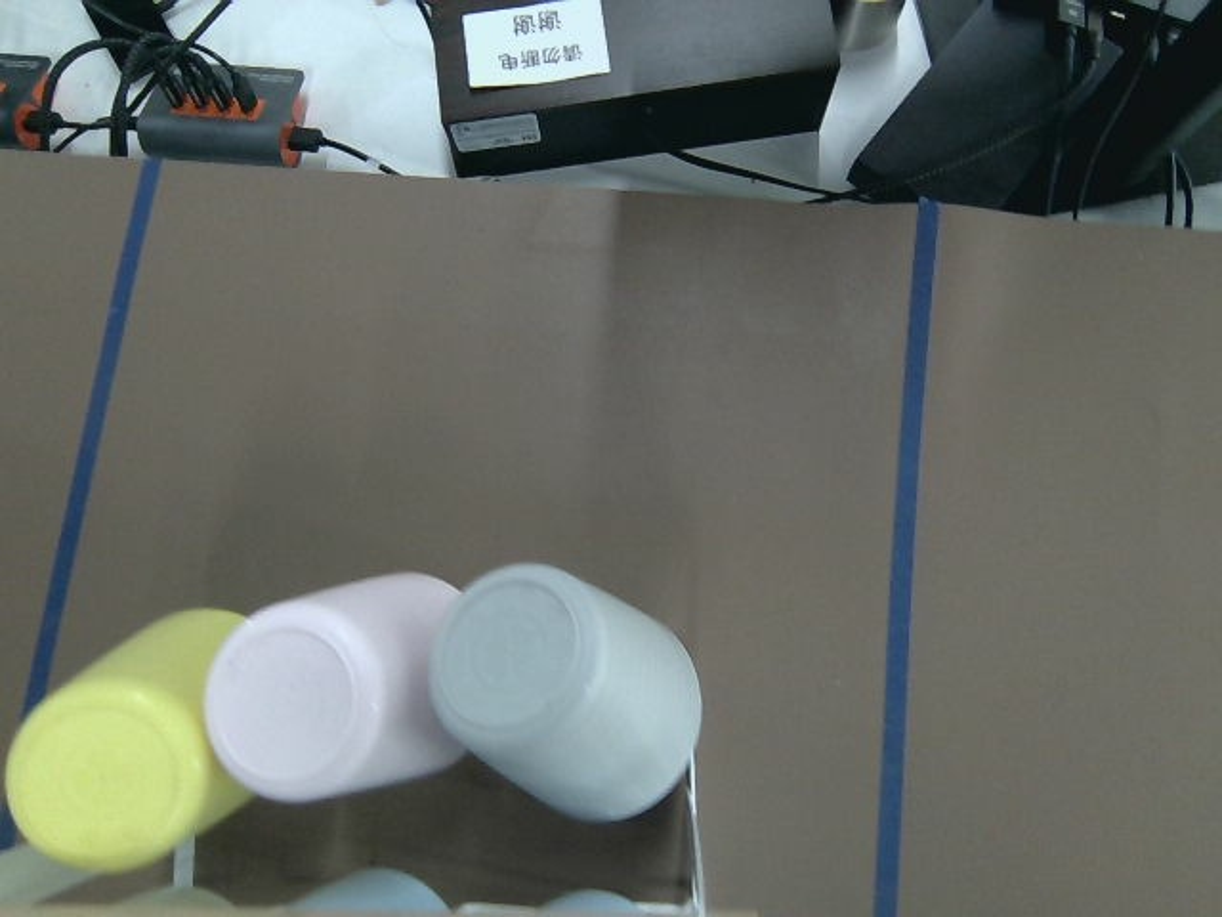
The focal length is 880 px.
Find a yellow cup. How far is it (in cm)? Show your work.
Pixel: (111, 778)
Endpoints: (92, 665), (202, 830)
Apparent span = sqrt((202 - 92)**2 + (830 - 665)**2) = 198 px
Real span ~ 6.0 cm
Depth = focal length * real span / apparent span = 880 * 6.0 / 198 = 26.7 cm
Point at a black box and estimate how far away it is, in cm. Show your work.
Pixel: (707, 71)
Endpoints: (440, 87), (831, 87)
Apparent span = 831 - 440 = 391 px
Real span ~ 22.3 cm
Depth = focal length * real span / apparent span = 880 * 22.3 / 391 = 50.2 cm
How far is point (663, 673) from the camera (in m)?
0.29
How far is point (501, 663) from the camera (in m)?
0.26
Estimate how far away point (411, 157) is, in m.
0.57
